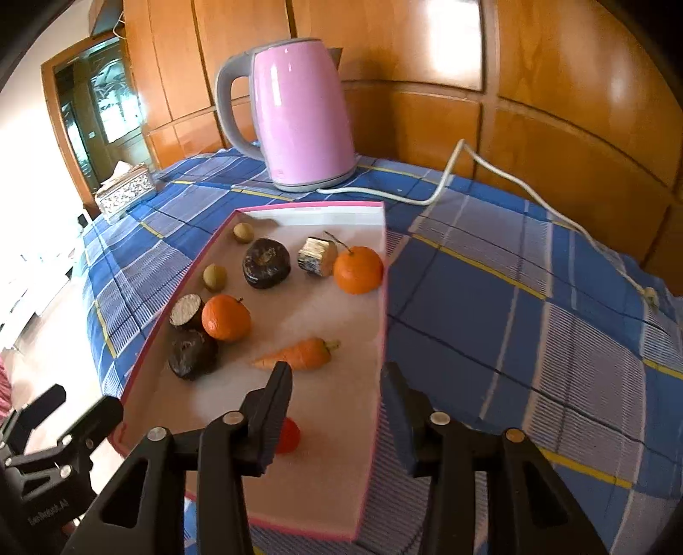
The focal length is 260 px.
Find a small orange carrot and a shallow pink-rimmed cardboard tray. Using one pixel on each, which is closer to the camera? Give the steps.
Small orange carrot: pixel (309, 353), depth ~ 17.0 cm
Shallow pink-rimmed cardboard tray: pixel (311, 492), depth ~ 12.4 cm
Depths: 12.4 < 17.0
Closer to the camera: shallow pink-rimmed cardboard tray
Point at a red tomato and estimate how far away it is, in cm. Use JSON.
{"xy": [290, 434], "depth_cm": 13.4}
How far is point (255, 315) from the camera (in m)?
0.22
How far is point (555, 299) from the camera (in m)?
0.20
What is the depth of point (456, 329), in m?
0.20
